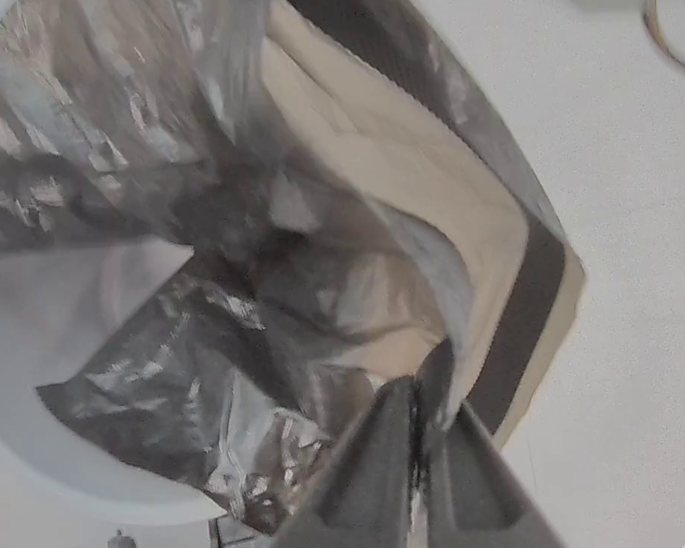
Looking through the camera, the spot at pixel (634, 170) is about 0.595 metres away.
In the comparison between the spot at pixel (631, 314) and the spot at pixel (548, 491), the closer to the camera is the spot at pixel (548, 491).
From where the picture was taken, the spot at pixel (636, 330) is about 0.546 metres away.
Relative to the camera, the spot at pixel (620, 311) sits at a depth of 0.541 metres.
Seen from the camera, the spot at pixel (614, 146) lies further off than the spot at pixel (637, 489) by about 0.083 metres.
Measured point to point, the spot at pixel (620, 311) and the spot at pixel (548, 491) are 0.304 metres apart.
The real-world distance between the spot at pixel (637, 489) and the spot at pixel (614, 146) is approximately 0.614 metres.
